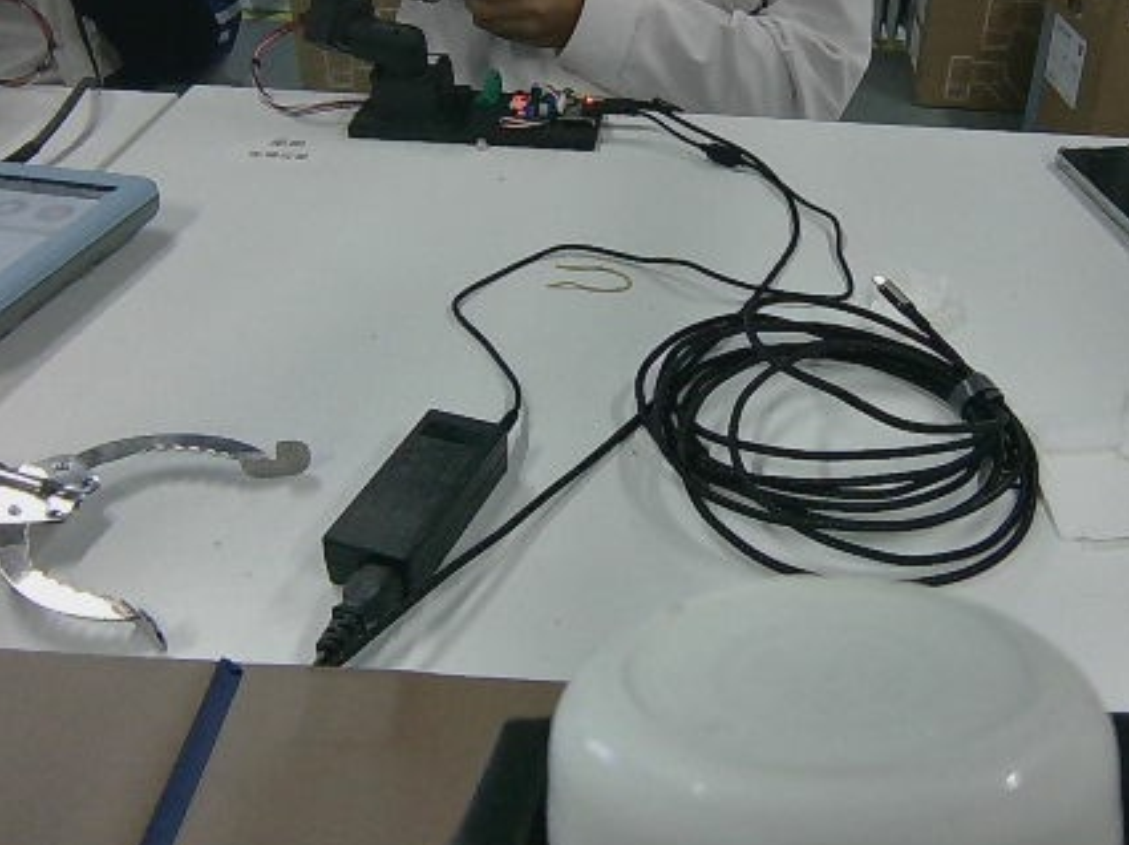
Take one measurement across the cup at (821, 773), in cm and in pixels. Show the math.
Actual size ≈ 5.5 cm
Edge pixels: (551, 773), (1117, 773)
Size in the image = 1117 - 551 = 566 px
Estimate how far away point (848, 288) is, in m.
0.82
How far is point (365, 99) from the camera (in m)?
1.00
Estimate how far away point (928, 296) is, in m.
0.82
